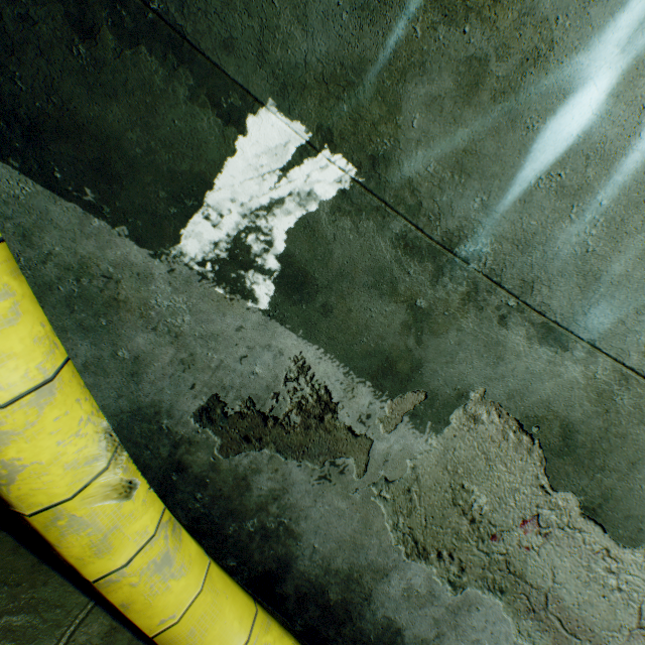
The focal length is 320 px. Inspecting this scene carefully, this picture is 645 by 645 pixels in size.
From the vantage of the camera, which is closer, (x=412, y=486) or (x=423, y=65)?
(x=423, y=65)

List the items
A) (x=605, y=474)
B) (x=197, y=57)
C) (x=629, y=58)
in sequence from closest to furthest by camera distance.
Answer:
(x=629, y=58) < (x=197, y=57) < (x=605, y=474)

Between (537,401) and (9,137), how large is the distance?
3014 mm

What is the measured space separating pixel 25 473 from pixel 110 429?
0.32 metres

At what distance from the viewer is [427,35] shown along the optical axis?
142cm

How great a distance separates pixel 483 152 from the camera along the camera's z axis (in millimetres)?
1594

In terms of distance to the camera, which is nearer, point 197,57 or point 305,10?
point 305,10

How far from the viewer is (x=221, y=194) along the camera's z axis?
5.78 feet

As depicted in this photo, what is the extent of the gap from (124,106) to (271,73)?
0.74 metres

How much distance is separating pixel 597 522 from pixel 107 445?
2449 millimetres

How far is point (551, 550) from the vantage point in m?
1.75

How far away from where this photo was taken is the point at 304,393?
80.3 inches

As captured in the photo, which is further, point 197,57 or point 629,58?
point 197,57

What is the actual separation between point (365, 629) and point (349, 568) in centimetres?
36

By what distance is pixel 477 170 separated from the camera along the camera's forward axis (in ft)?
5.37

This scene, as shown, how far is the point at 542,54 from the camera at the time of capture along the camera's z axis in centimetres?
135

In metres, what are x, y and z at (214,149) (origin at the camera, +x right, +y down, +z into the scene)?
(-0.57, -0.90, 1.69)

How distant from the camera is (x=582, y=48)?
130 centimetres

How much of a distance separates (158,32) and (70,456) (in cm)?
189

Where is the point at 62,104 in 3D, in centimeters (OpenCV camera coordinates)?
(-124, -104, 154)

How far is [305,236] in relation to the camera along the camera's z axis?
6.07 ft

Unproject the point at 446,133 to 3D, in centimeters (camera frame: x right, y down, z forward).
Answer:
(61, -93, 159)

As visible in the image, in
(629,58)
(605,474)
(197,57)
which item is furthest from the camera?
(605,474)
